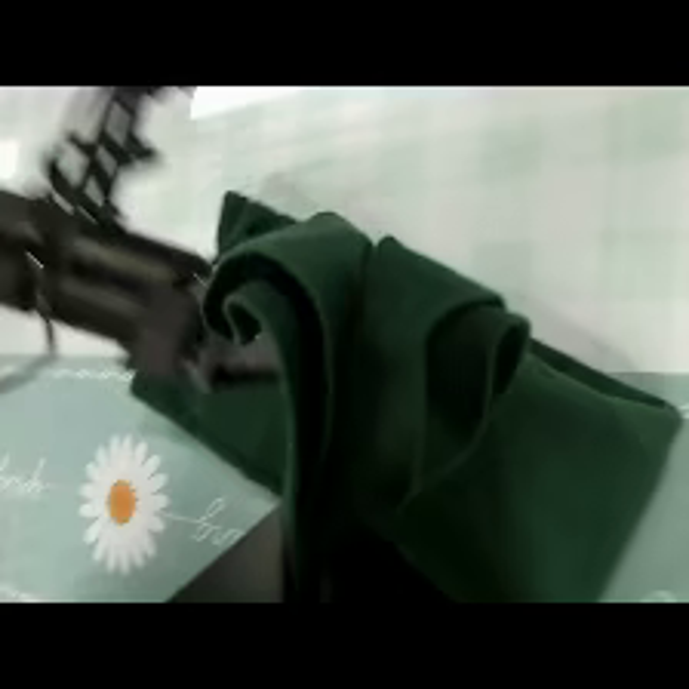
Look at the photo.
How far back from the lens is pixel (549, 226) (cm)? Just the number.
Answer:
41.8
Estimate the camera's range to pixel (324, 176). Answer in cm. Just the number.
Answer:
53.0
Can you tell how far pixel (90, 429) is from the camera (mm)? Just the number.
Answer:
671
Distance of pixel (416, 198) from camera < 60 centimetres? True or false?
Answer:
true
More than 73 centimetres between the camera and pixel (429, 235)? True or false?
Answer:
false
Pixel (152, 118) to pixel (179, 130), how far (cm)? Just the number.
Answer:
4.6
